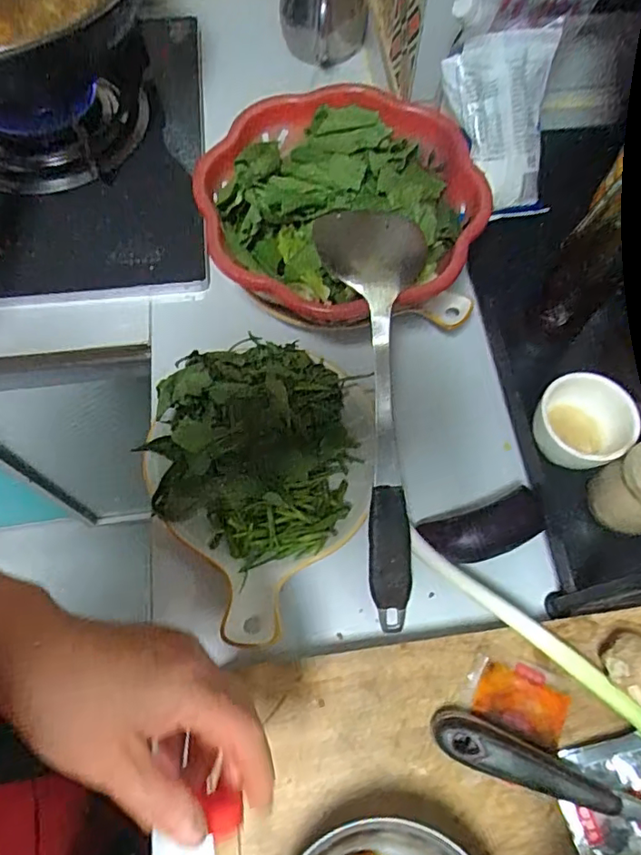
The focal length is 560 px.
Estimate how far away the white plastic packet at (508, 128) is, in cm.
50.2
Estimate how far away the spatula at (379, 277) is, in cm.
44.9
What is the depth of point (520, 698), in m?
0.374
